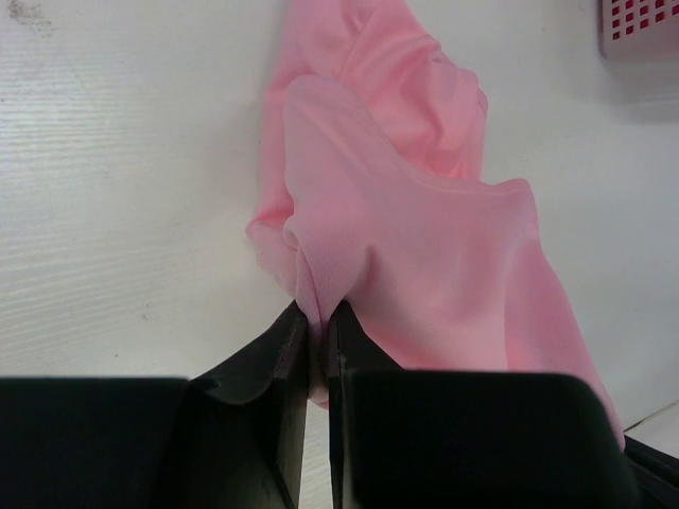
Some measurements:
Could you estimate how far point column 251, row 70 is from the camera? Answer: 26.4 centimeters
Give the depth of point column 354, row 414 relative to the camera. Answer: 4.2 centimeters
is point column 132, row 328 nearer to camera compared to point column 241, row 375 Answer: nope
